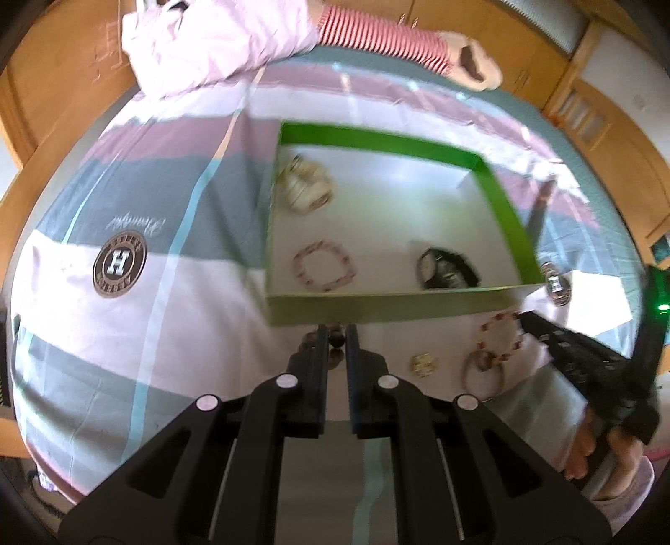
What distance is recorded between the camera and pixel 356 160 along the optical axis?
30.9 centimetres

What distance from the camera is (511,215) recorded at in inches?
10.21

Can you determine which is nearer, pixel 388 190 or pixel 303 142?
pixel 303 142

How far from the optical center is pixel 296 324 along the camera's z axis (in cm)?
22.3

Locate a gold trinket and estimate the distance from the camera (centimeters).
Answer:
[425, 364], 22.4 centimeters

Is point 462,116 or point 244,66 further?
point 462,116

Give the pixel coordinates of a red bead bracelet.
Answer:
[500,337]

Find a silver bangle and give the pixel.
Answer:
[483, 377]

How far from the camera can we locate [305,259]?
0.256 m

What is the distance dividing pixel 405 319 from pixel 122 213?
14.14 inches

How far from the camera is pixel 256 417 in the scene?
0.060 meters

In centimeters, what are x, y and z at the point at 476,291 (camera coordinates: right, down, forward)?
(11.7, 2.0, 18.9)

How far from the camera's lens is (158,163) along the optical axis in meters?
0.288

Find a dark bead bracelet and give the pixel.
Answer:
(336,343)

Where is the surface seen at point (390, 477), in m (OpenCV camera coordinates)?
(0.049, 0.186, 0.167)

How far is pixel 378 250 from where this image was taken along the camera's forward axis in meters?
0.277

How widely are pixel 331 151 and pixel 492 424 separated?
309mm

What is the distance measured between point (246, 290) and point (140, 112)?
0.477 m

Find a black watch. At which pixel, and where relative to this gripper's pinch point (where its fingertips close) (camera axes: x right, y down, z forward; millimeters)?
[446,268], offset (117, -33, 122)

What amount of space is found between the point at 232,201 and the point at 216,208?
0.069ft

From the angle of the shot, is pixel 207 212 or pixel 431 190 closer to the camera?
pixel 207 212

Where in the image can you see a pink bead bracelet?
(324,266)

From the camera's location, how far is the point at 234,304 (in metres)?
0.222
